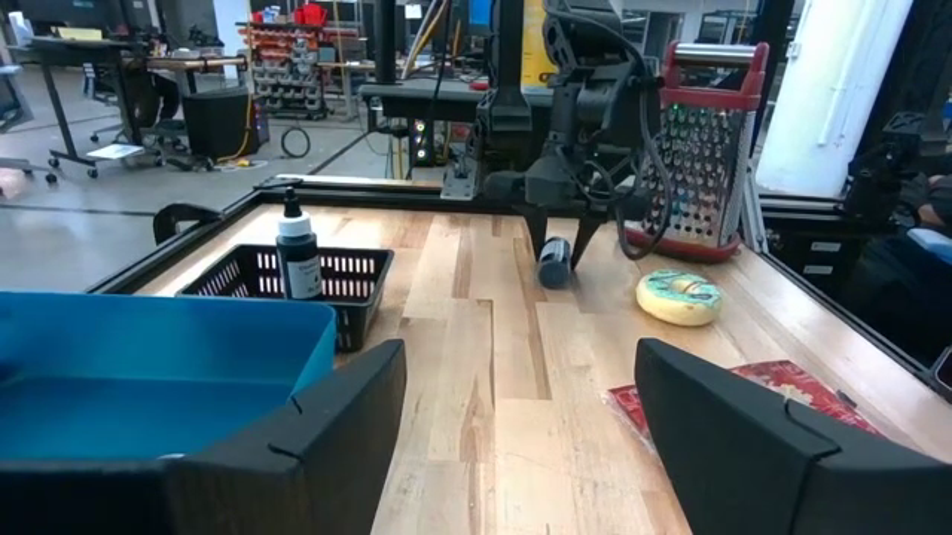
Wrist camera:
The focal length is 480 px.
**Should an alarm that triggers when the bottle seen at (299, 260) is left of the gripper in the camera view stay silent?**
no

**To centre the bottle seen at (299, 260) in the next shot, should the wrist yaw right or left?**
left

